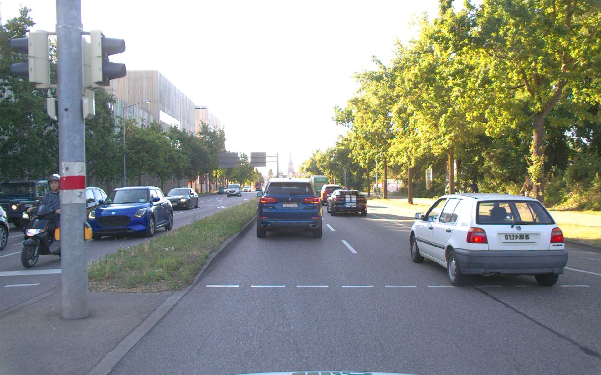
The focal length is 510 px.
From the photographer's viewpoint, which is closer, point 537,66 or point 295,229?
point 295,229

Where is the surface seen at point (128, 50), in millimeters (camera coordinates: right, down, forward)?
(-2108, -1524, 6006)

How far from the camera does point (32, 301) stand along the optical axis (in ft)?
21.2

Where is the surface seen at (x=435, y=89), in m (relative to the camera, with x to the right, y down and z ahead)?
(6.53, -4.55, 25.39)

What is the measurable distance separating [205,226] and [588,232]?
37.6 feet

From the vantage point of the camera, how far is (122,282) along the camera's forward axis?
24.6ft

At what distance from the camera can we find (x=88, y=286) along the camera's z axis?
226 inches

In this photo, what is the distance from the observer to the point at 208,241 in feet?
39.1

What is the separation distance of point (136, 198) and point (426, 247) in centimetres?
1110

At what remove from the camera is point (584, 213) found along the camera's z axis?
2252 cm

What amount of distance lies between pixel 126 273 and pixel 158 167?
55.0 m

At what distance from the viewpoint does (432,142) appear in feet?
86.9

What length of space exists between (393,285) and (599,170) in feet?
81.3

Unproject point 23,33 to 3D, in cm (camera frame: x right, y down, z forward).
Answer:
(-295, -151, 529)

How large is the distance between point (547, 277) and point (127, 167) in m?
52.9

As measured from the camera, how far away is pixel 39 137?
112ft

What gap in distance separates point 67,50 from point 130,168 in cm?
5187

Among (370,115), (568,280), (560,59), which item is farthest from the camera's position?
(370,115)

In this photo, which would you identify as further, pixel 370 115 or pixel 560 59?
pixel 370 115

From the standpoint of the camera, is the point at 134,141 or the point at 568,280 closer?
the point at 568,280

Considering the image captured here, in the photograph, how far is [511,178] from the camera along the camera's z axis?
36.1 m

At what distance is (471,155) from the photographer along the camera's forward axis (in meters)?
43.5

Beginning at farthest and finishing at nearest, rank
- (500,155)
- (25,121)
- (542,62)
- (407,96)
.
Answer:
(500,155) → (25,121) → (407,96) → (542,62)
